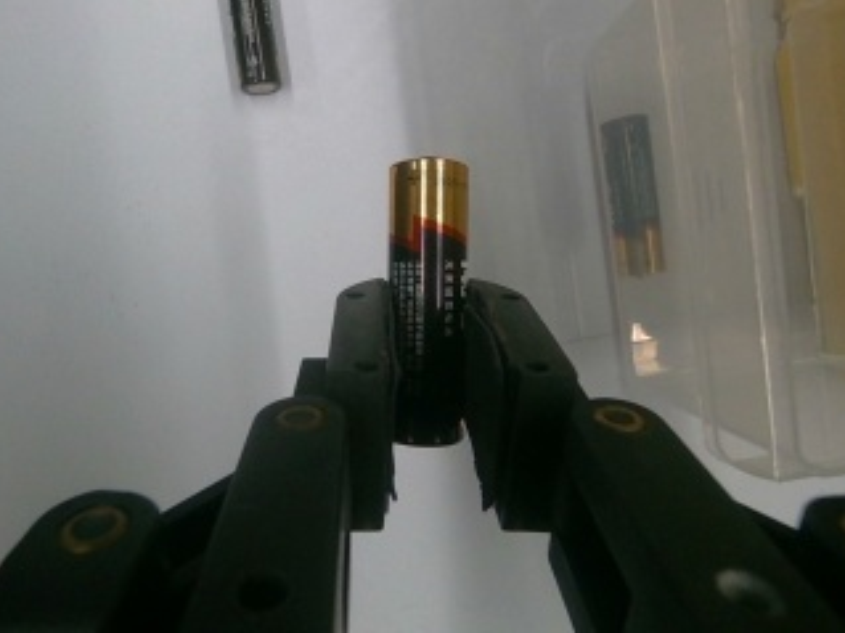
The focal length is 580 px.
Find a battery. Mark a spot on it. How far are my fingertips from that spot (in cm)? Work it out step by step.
Where the fingertips would meet: at (425, 348), depth ≈ 11.2 cm
Battery: at (430, 176), depth ≈ 9.8 cm
Forward = object depth − fingertip depth = 9.8 − 11.2 = -1.4 cm
Right of the fingertips ≈ 0.0 cm
Down from the fingertips ≈ -3.0 cm
Total distance = √(forward² + right² + down²) = √((-1.4)² + 0.0² + (-3.0)²) = 3.3 cm
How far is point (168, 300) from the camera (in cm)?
20.3
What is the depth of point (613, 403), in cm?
7.5
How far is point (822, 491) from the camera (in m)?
0.225
